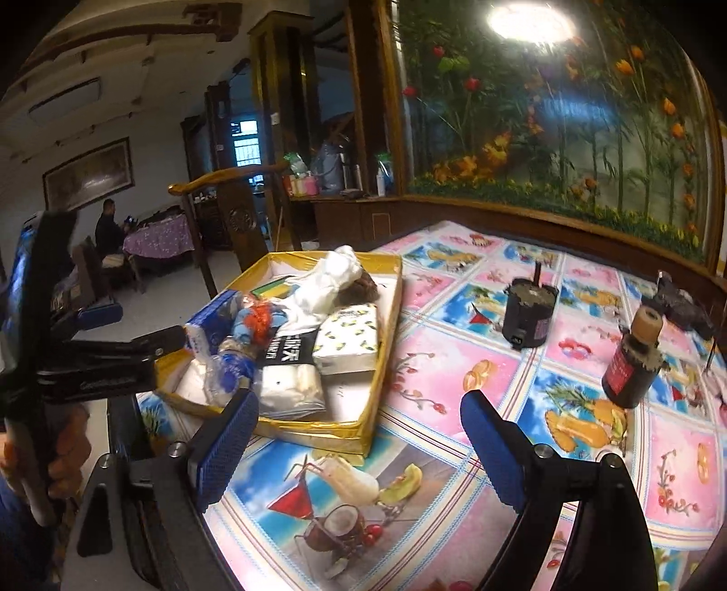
Would you say the point at x=122, y=323 lies more than 17 ft from where the camera is? (Y/N)
Answer: N.
I'm trying to figure out if the point at x=423, y=460 or the point at x=348, y=121 is closer to the camera. Which?
Answer: The point at x=423, y=460.
Who's farther from the camera here, the point at x=523, y=207 or the point at x=373, y=172?
Answer: The point at x=373, y=172.
what depth is the point at x=126, y=256 at
I need it in feet.
Answer: 8.1 ft.
What is the true 3D distance from the point at x=126, y=256 to the point at x=348, y=121 in feet?
Answer: 9.7 ft.
